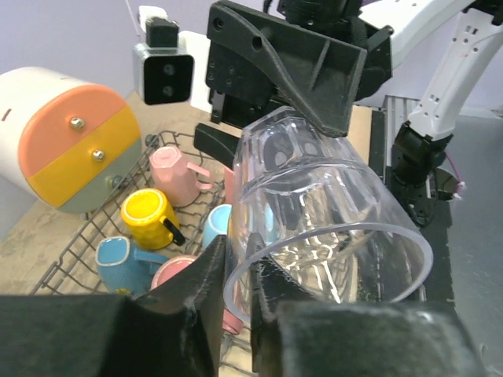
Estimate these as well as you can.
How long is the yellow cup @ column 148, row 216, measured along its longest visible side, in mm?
118 mm

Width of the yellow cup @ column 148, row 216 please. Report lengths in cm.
8.4 cm

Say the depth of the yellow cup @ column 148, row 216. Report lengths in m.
0.521 m

